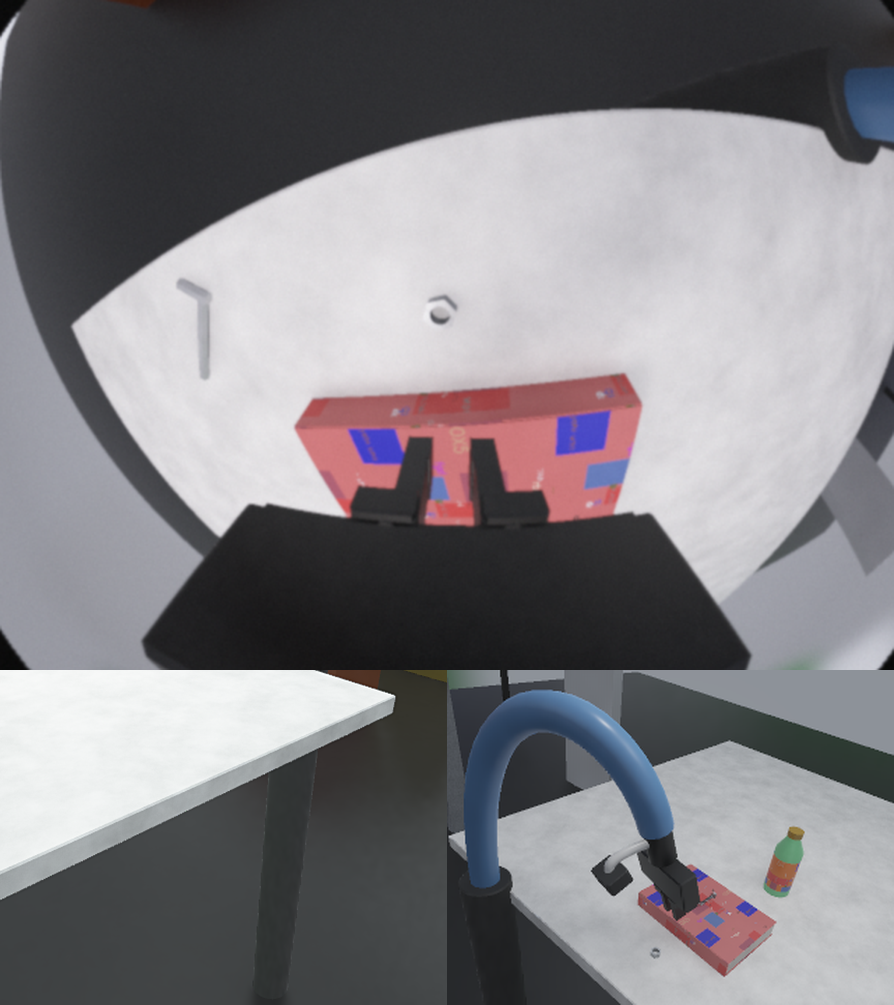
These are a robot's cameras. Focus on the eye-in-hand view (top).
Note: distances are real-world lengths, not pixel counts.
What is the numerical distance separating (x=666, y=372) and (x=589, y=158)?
0.140 metres

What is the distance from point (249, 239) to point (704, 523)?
51.3 cm

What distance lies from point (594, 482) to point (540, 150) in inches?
7.83

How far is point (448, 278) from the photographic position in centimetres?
17.4

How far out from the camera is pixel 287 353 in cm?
20.9

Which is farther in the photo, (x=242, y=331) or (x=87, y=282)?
(x=87, y=282)

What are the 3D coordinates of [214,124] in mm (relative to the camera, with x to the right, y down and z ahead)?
(-839, -756, 838)

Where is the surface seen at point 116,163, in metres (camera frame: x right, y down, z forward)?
(-1.594, -0.819, 0.896)

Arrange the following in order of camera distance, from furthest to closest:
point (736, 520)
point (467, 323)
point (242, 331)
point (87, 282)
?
1. point (87, 282)
2. point (736, 520)
3. point (242, 331)
4. point (467, 323)

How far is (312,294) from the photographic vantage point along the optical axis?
0.187m

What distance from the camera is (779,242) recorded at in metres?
0.134

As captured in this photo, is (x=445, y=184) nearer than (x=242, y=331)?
Yes

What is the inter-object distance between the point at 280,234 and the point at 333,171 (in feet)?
0.157

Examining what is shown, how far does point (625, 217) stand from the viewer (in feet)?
0.484

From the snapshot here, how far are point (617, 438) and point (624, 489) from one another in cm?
11.0

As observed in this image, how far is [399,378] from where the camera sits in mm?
206

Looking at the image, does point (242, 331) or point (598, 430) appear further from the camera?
point (242, 331)

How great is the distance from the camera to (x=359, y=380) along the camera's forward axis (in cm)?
21.1

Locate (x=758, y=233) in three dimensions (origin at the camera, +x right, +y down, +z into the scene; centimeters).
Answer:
(18.8, -6.2, 13.5)

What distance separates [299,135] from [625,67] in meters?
1.015

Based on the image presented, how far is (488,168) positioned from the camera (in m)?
0.146

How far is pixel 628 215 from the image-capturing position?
147 mm

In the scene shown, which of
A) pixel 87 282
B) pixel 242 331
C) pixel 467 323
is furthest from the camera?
pixel 87 282
